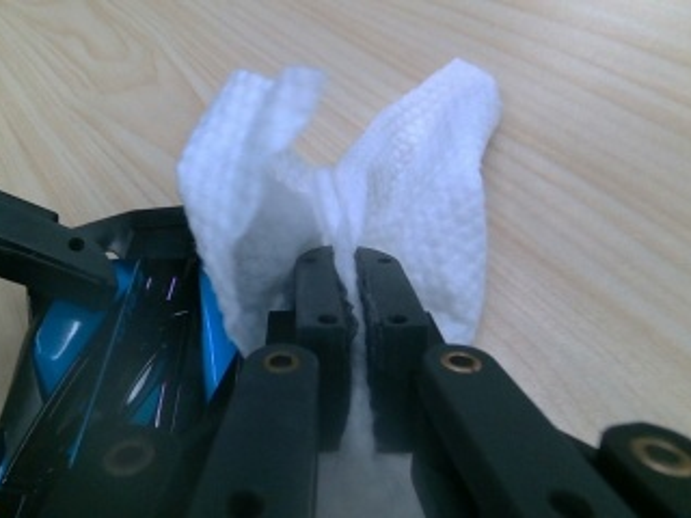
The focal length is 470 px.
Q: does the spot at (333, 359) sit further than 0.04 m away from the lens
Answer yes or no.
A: Yes.
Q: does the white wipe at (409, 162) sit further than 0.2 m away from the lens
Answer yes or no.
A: No.
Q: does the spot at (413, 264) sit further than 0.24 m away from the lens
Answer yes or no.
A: No.
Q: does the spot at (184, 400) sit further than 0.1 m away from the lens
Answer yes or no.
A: No.
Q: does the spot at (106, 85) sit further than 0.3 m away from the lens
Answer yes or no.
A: No.
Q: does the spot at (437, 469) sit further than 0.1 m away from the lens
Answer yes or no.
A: No.
